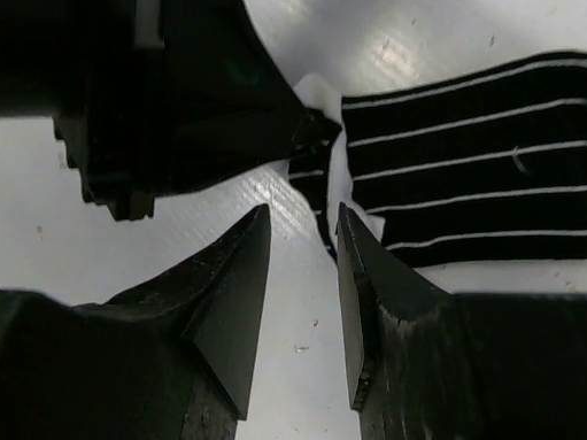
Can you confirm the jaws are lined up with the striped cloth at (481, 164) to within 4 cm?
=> No.
